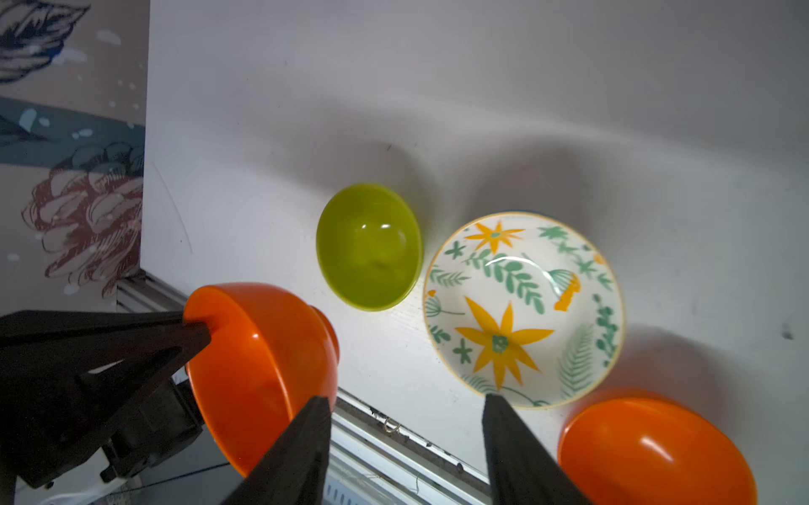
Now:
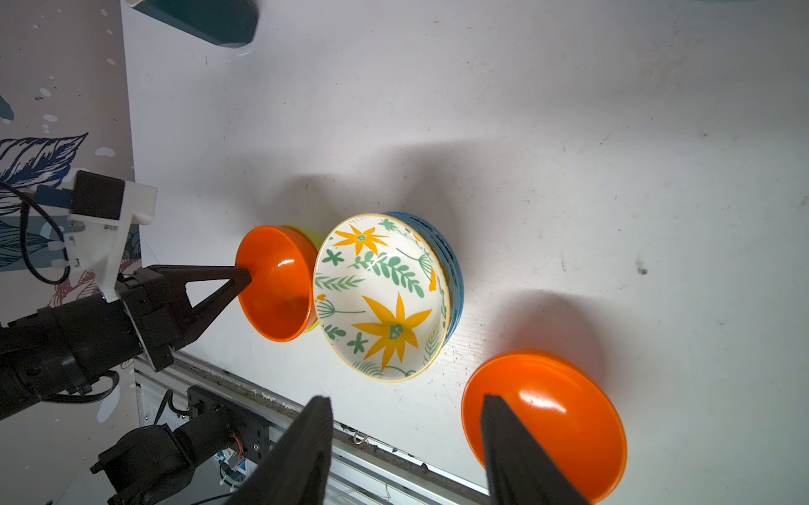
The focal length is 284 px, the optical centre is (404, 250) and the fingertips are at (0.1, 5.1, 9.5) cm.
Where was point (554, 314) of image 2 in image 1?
[669, 357]
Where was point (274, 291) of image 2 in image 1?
[355, 251]
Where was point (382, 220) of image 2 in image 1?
[550, 226]
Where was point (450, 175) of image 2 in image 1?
[583, 180]
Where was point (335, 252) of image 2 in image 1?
[461, 245]
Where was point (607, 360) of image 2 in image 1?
[728, 415]
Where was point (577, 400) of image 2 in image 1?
[694, 454]
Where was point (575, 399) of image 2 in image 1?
[691, 453]
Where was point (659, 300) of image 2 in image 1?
[795, 369]
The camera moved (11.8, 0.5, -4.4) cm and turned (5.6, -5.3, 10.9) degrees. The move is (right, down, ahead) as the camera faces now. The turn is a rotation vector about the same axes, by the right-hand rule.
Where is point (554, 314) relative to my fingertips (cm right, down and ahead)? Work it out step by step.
Match in image 1: (669, 357)
Lens distortion: small
Corrected for the turn = (669, 357) rotated by (-5.6, 5.3, -10.9) degrees = (756, 340)
Shift in x = 756 - 554 = 202 px
Pixels from centre = 756 - 404 = 352 px
Depth = (focal length · move right - pixels from centre · move ahead) / shift = (284 · 11.8 - 352 · (-4.4)) / 202 = (3351.2 - (-1548.8)) / 202 = 4900 / 202 = 24.3 cm
Right of the camera ≈ 12.9 cm
Down from the camera ≈ 5.2 cm
From the fingertips = (right, down, depth) - fingertips = (12.9, 5.2, 24.3) - (0.1, 5.1, 9.5) = (12.8, 0.1, 14.8) cm
Between the fingers? no
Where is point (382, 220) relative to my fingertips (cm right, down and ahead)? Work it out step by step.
Match in image 1: (550, 226)
Lens distortion: small
Corrected for the turn = (550, 226) rotated by (-5.6, 5.3, -10.9) degrees = (578, 222)
Shift in x = 578 - 382 = 196 px
Pixels from centre = 578 - 404 = 174 px
Depth = (focal length · move right - pixels from centre · move ahead) / shift = (284 · 11.8 - 174 · (-4.4)) / 196 = (3351.2 - (-765.6)) / 196 = 4116.8 / 196 = 21.0 cm
Right of the camera = (x - centre x) · depth / focal length = (382 - 404) · 21.0 / 284 = -1.6 cm
Down from the camera = (y - centre y) · depth / focal length = (220 - 250) · 21.0 / 284 = -2.2 cm
From the fingertips = (right, down, depth) - fingertips = (-1.6, -2.2, 21.0) - (0.1, 5.1, 9.5) = (-1.7, -7.3, 11.5) cm
Between the fingers? no
